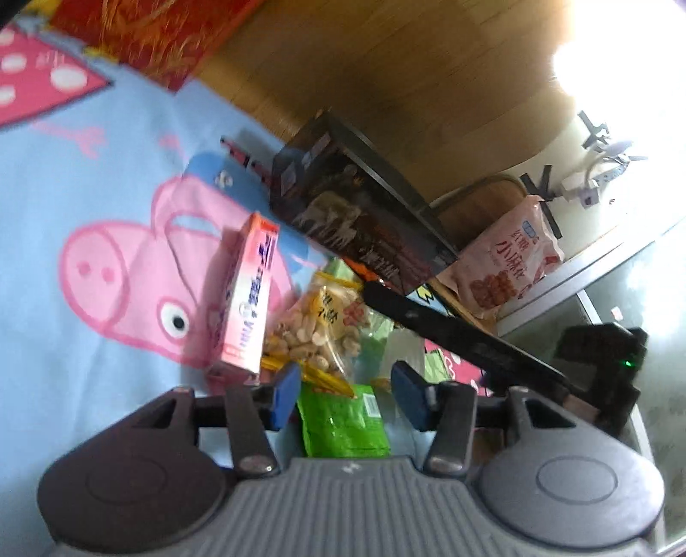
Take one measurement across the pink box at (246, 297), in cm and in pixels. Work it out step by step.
Real size ≈ 2.3 cm
Endpoints: (225, 294), (268, 301)
Size in the image = √((268 − 225)² + (301 − 294)²) = 44 px
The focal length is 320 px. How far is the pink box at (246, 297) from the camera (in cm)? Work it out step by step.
Depth = focal length × real size ÷ size in the image = 320 × 2.3 ÷ 44 = 16.7 cm
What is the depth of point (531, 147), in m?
0.377
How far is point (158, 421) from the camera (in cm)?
7.1
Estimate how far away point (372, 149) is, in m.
0.342
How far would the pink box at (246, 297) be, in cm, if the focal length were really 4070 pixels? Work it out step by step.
Depth = focal length × real size ÷ size in the image = 4070 × 2.3 ÷ 44 = 212.8 cm
